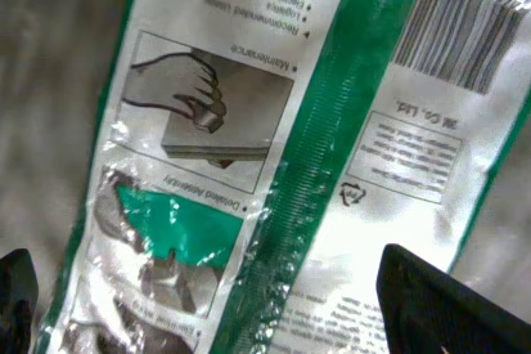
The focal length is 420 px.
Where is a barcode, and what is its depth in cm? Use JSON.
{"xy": [467, 14], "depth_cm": 12.7}
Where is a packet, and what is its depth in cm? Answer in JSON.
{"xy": [318, 102], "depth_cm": 13.2}
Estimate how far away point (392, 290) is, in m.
0.089
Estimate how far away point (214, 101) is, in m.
0.135
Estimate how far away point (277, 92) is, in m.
0.132
